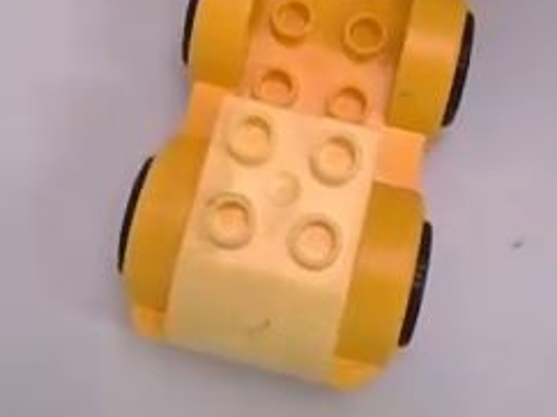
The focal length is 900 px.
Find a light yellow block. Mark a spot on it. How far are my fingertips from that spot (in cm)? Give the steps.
Where the fingertips would meet: pixel (309, 413), depth ≈ 9.5 cm
Light yellow block: pixel (263, 279), depth ≈ 16.4 cm
Ahead = object depth - fingertip depth = 16.4 - 9.5 = 6.9 cm
Right of the fingertips ≈ -0.8 cm
Down from the fingertips ≈ 0.1 cm
Total distance = √(ahead² + right² + down²) = √(6.9² + (-0.8)² + 0.1²) = 6.9 cm
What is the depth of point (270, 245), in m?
0.164
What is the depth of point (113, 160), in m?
0.207
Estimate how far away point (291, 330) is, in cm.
16.5
